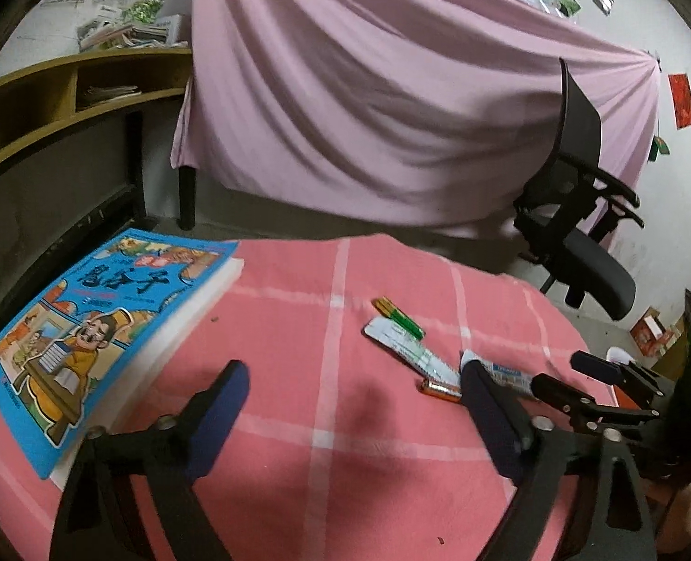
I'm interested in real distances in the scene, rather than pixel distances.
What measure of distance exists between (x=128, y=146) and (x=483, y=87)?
4.291 ft

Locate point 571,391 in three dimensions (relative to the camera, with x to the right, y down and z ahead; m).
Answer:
(0.148, 0.073, 0.131)

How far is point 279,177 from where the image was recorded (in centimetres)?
84.2

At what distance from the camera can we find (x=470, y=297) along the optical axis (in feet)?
0.774

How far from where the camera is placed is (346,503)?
9.5 centimetres

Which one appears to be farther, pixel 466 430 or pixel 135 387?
pixel 466 430

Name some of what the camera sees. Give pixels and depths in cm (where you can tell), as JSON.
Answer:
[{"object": "white blister pack", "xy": [411, 350], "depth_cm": 17.5}, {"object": "blue comic book", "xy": [96, 325]}, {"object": "orange battery", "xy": [440, 388], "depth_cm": 15.4}, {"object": "white-and-blue tube", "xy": [507, 375], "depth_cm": 18.1}, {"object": "black office chair", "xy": [582, 233]}, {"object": "pink drape", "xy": [396, 113], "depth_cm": 73.3}]

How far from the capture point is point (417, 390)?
154 millimetres

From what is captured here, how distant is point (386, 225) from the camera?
1.038 meters

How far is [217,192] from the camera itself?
964mm

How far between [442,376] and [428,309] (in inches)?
2.37

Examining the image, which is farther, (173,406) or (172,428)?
(173,406)

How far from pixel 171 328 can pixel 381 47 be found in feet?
2.856

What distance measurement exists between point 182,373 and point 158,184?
3.831 ft

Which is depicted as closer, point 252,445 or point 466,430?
point 252,445

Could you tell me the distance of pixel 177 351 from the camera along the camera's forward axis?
0.136 meters

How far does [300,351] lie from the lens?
15.7 cm

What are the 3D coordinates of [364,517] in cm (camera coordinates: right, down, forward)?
(0.7, 10.2, 9.0)
